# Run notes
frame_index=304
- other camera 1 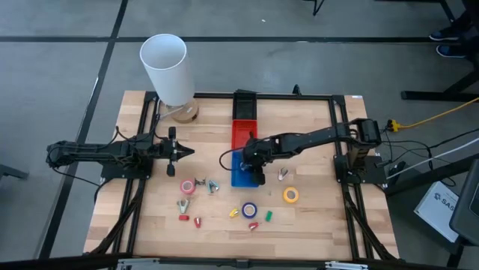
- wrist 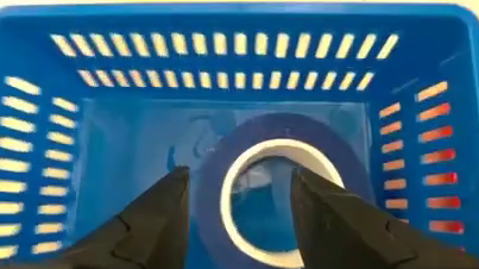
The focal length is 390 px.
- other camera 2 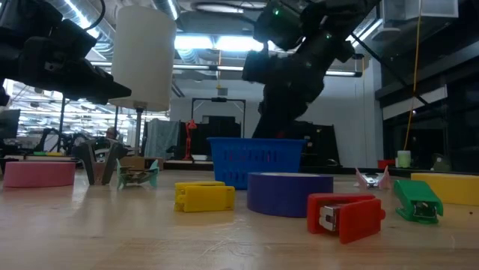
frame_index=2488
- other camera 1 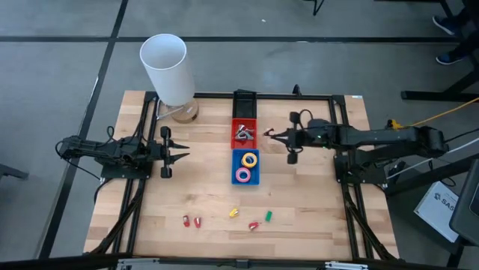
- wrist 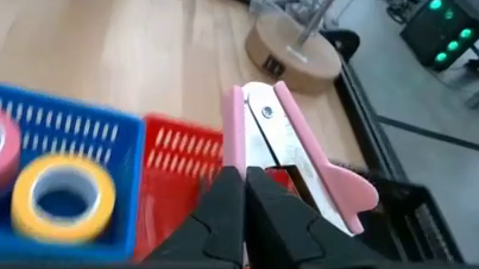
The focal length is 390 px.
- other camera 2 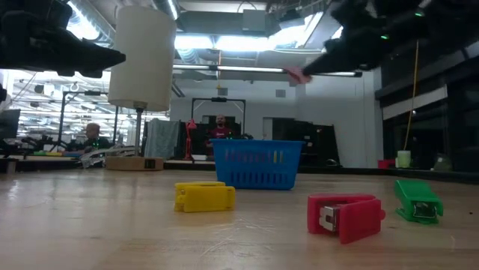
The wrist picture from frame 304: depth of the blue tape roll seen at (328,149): 0.158 m
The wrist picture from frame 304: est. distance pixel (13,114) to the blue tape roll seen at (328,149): 0.117 m
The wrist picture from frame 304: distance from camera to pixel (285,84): 0.154 m
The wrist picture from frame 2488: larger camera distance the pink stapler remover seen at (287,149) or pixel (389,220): pixel (389,220)
